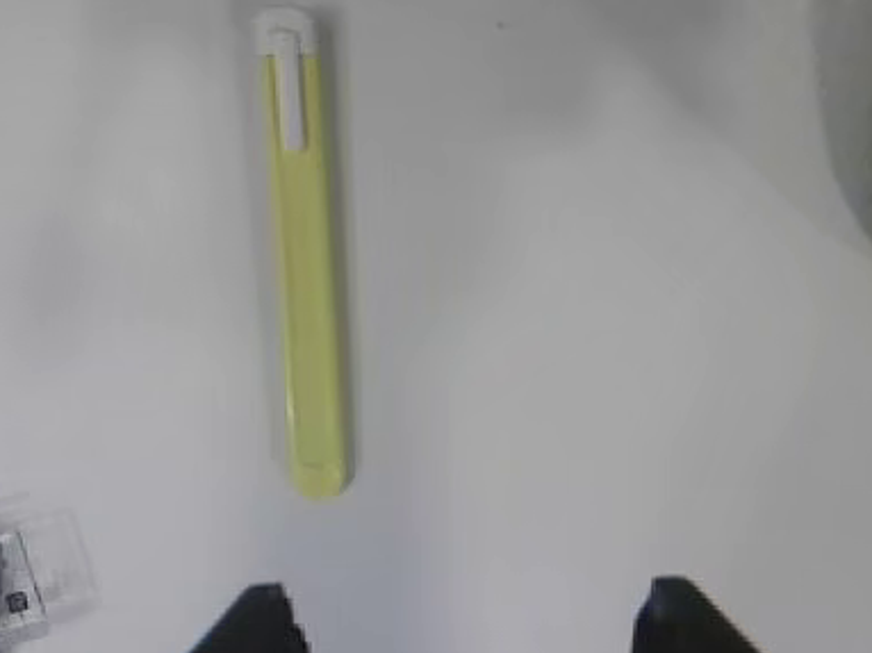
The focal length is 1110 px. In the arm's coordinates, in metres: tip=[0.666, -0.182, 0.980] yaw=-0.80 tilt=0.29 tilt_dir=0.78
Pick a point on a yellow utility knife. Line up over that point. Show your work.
Yellow utility knife: pixel (288, 42)
Where the gripper would land: (450, 381)
Error right in the image ≈ -0.042 m
Error up in the image ≈ 0.088 m
Image right, in the arm's axes = (cos(yaw), sin(yaw)) = (cos(-0.80), sin(-0.80)) = (0.697, -0.717)
Image up, in the arm's axes = (-sin(yaw), cos(yaw)) = (0.717, 0.697)
Move = error right · image right + error up · image up = -0.042 · (0.697, -0.717) + 0.088 · (0.717, 0.697) = (0.034, 0.091) m
New position = tip + move = (0.666, -0.182) + (0.034, 0.091) = (0.700, -0.091) m
Distance to move = √(0.034² + 0.091²) = 0.097 m
Lined up already (within 0.02 m)? 0.097 ≥ 0.02, so no
